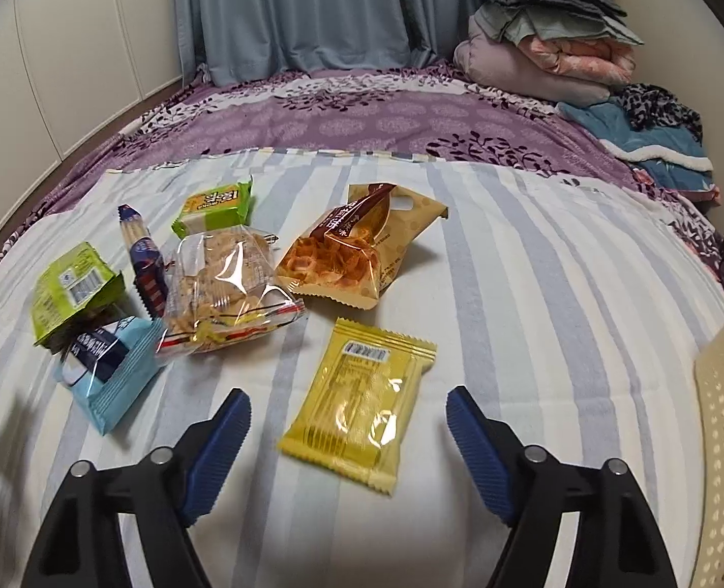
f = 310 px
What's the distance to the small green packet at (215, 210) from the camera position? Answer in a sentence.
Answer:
In this image, the depth of the small green packet at (215, 210) is roughly 235 mm.
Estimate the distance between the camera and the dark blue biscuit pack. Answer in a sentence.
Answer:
The dark blue biscuit pack lies at roughly 155 mm from the camera.
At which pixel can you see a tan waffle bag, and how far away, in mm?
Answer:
(350, 248), 170 mm
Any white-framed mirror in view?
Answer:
No
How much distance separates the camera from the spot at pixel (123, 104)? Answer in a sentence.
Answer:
From the lens, the spot at pixel (123, 104) is about 706 mm away.
